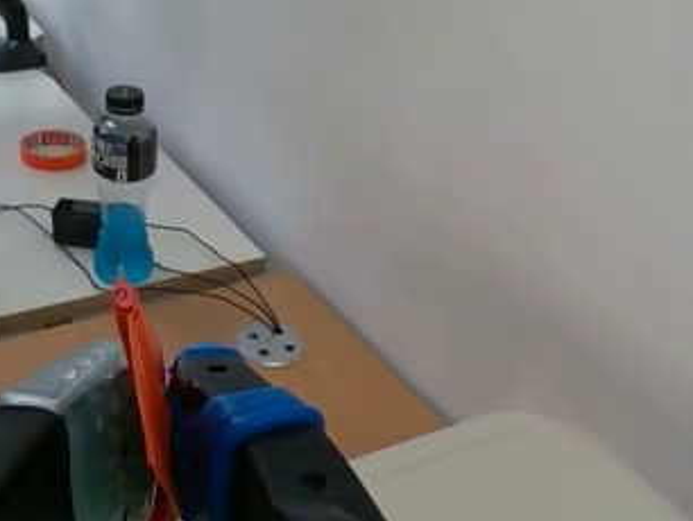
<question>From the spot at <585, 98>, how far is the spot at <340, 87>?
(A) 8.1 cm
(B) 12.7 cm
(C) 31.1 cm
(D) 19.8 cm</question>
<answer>C</answer>
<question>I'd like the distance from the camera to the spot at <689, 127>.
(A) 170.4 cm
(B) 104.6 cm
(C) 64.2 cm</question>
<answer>C</answer>
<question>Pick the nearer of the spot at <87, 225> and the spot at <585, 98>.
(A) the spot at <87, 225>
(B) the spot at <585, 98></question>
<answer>B</answer>
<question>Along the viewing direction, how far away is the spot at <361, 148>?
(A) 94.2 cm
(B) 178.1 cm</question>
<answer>A</answer>
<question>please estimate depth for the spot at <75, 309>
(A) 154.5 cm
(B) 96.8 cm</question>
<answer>B</answer>
